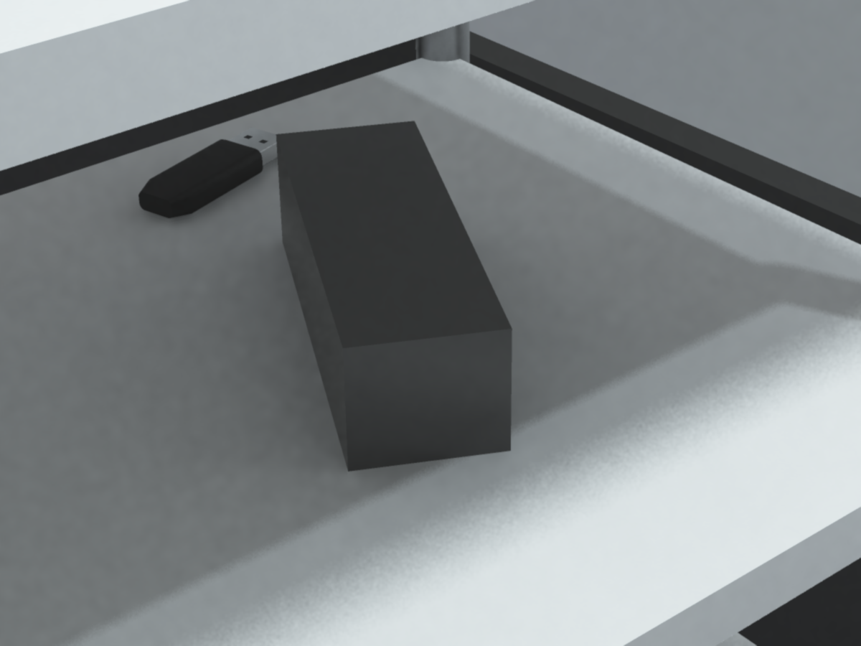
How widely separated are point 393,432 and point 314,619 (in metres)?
0.051

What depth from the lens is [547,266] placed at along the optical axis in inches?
17.90

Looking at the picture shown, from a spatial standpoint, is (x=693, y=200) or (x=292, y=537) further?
(x=693, y=200)

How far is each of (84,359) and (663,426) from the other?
0.428ft

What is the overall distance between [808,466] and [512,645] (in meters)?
0.083

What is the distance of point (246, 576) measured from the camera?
1.159ft

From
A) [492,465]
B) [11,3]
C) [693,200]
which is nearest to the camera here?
[11,3]

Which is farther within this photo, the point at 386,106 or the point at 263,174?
the point at 386,106

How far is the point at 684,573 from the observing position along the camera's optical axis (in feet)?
1.155

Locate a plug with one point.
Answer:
[208,174]

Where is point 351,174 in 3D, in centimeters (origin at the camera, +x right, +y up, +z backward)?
(-1.8, 3.4, -43.3)

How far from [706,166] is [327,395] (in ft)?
1.540

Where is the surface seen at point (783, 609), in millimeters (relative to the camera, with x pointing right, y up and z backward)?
(171, -139, -906)

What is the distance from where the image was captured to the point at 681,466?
0.382 meters

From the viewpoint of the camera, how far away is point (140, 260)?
1.510 ft

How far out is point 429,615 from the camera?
1.124ft

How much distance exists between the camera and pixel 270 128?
52.5cm

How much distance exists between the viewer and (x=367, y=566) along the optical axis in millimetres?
355
